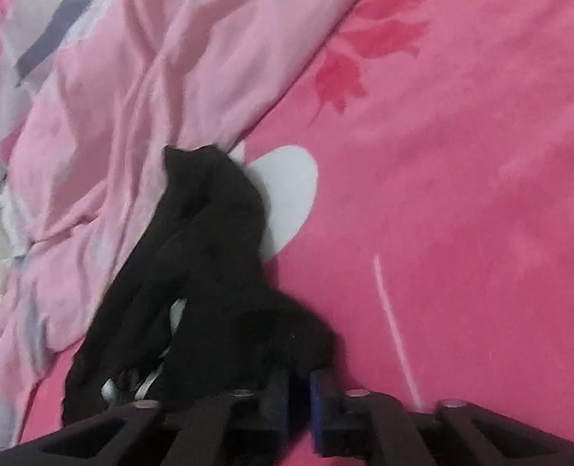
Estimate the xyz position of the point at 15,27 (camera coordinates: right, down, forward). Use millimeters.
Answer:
(-402, -314, 507)

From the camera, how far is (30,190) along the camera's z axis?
19.87 inches

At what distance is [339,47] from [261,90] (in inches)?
2.77

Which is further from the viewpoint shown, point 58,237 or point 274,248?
point 58,237

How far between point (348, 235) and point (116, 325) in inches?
9.26

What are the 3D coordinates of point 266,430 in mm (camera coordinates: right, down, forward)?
(-5, 43, 88)

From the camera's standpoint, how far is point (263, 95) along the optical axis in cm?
33.0

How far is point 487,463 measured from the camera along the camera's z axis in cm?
6.1

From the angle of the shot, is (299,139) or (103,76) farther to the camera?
(103,76)

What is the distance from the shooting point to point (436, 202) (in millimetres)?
165

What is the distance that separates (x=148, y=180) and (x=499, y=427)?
0.360 meters

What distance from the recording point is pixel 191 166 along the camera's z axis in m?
0.326

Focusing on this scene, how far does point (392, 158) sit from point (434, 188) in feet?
0.115

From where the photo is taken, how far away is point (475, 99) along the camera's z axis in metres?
0.173

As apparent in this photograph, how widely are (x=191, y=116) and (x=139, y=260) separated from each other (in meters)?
0.129

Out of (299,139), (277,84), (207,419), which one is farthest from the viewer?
(277,84)

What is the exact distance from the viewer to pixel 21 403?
1.915 feet

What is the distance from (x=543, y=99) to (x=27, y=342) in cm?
65.2

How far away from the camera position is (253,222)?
0.836 ft

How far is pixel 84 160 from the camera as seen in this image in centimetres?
45.4

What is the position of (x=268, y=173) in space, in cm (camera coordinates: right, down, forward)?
(-1.2, -3.9, 28.8)

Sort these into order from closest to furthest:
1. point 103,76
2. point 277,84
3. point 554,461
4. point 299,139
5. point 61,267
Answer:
point 554,461 < point 299,139 < point 277,84 < point 103,76 < point 61,267

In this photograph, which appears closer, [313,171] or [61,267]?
[313,171]
